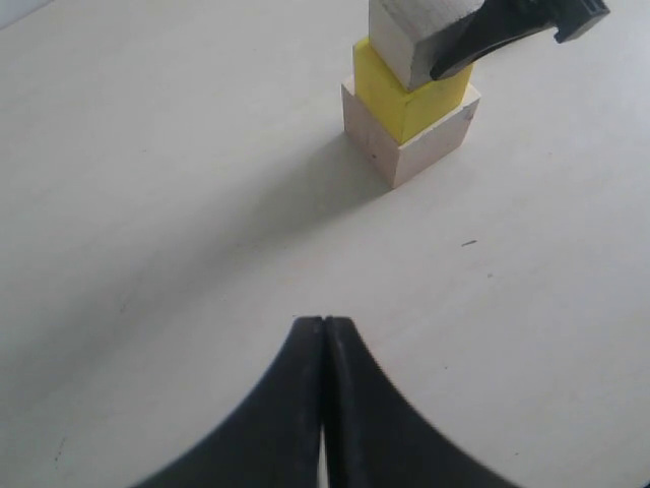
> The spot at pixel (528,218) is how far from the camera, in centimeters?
About 43.9 cm
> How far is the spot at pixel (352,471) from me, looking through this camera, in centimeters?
About 6.2 cm
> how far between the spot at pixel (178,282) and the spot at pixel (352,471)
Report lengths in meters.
About 0.404 m
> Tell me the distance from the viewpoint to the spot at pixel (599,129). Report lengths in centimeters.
About 46.1 cm
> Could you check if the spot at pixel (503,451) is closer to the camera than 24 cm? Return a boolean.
False
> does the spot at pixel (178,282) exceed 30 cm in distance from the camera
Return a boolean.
True
